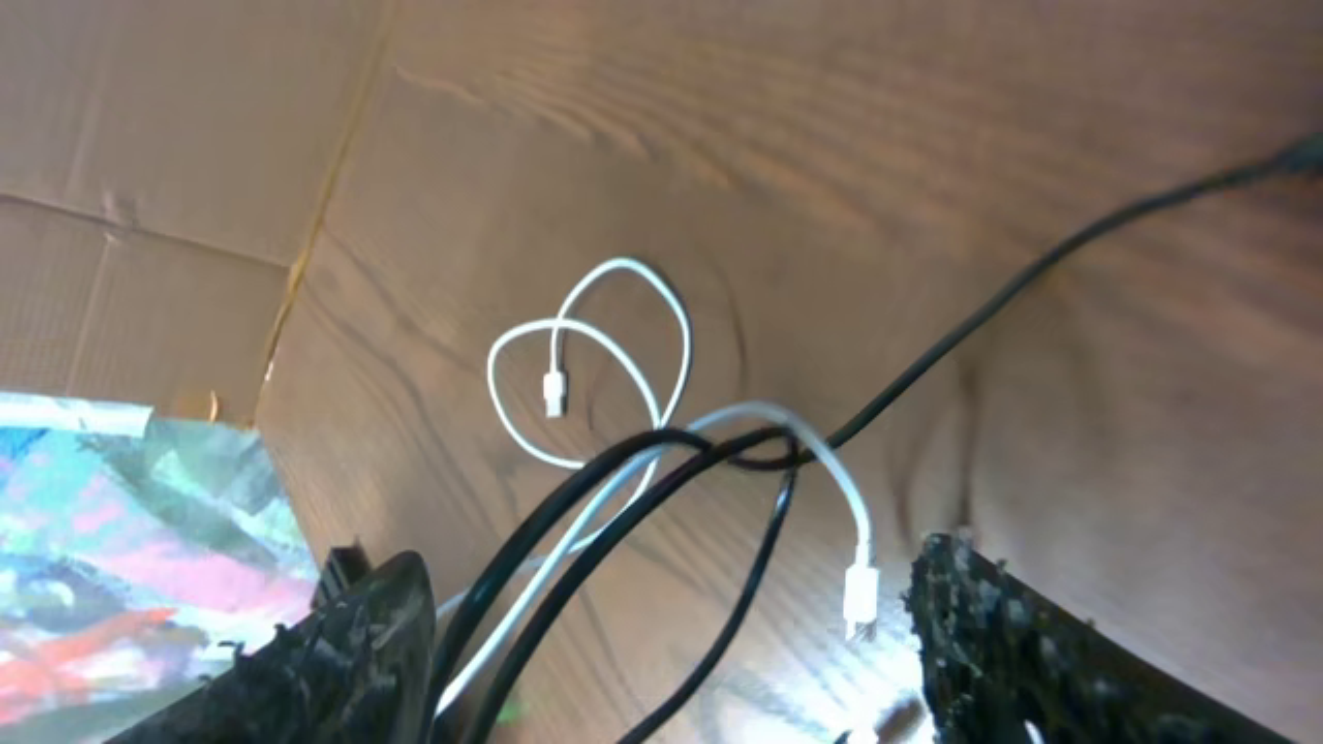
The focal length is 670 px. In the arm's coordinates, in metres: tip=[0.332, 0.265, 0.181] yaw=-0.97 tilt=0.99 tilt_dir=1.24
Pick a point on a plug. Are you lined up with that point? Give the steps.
Plug: at (860, 575)
Going straight down, the gripper lands at: (1025, 596)
Gap right in the picture ≈ -0.059 m
Gap up in the picture ≈ 0.008 m
Picture right, in the arm's axes = (cos(yaw), sin(yaw)) = (cos(-0.97), sin(-0.97)) = (0.565, -0.825)
Picture up, in the arm's axes = (-sin(yaw), cos(yaw)) = (0.825, 0.565)
Move = gap right · picture right + gap up · picture up = -0.059 · (0.565, -0.825) + 0.008 · (0.825, 0.565) = (-0.027, 0.053) m
New position = tip + move = (0.332, 0.265) + (-0.027, 0.053) = (0.305, 0.318) m
Length of the move = √((-0.027)² + 0.053²) = 0.059 m
Lined up (within 0.02 m)? 0.059 ≥ 0.02, so no
